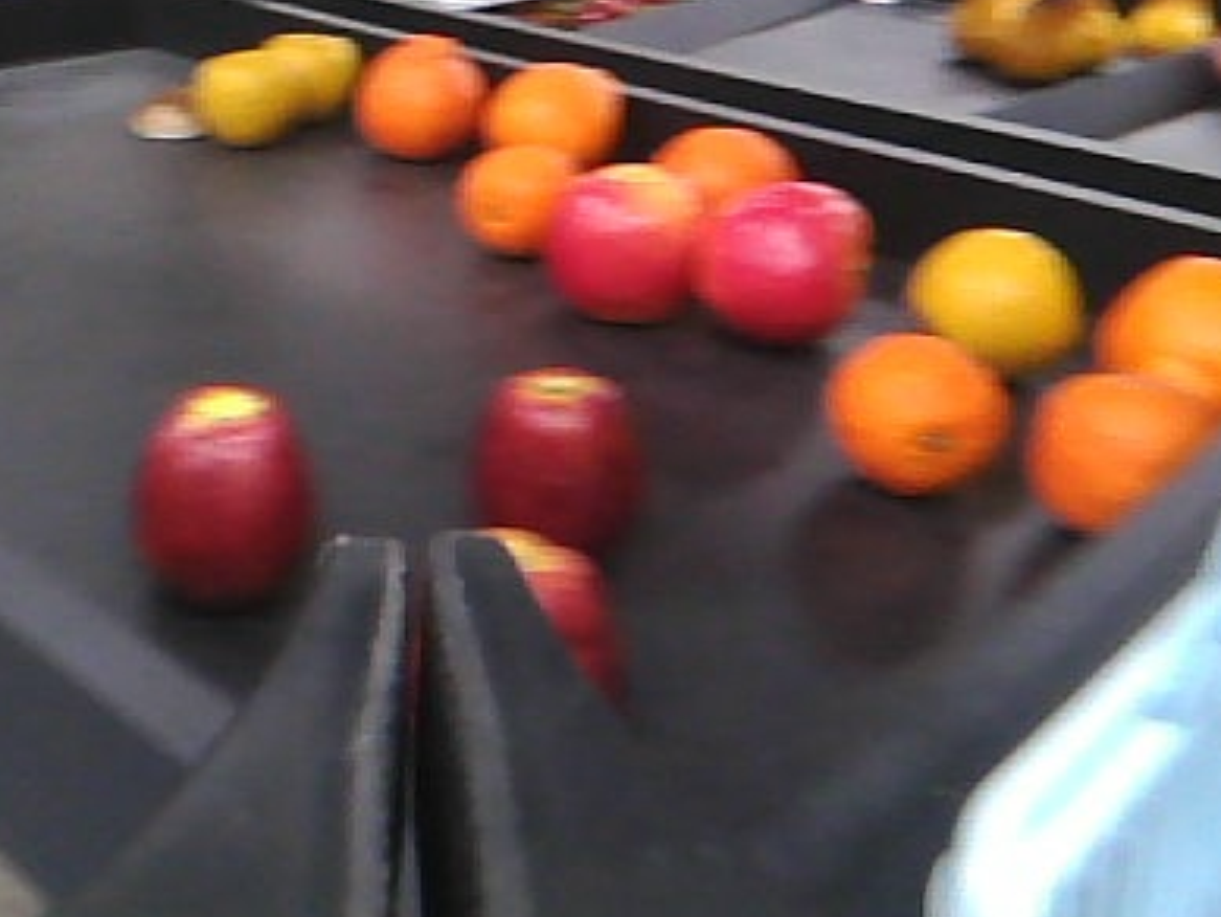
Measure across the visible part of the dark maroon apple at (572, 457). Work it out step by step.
True size ≈ 7.1 cm
Edges: (478, 432), (641, 476)
Apparent size = √((641 - 478)² + (476 - 432)²) = 169 px
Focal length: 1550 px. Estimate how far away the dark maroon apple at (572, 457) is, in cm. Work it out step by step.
Distance from the camera = focal length × true size / apparent size = 1550 × 7.1 / 169 = 65.1 cm
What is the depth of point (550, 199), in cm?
98.2
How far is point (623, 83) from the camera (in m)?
1.284
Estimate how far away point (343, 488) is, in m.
0.716
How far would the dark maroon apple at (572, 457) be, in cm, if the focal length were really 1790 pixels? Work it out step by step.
Distance from the camera = focal length × true size / apparent size = 1790 × 7.1 / 169 = 75.2 cm
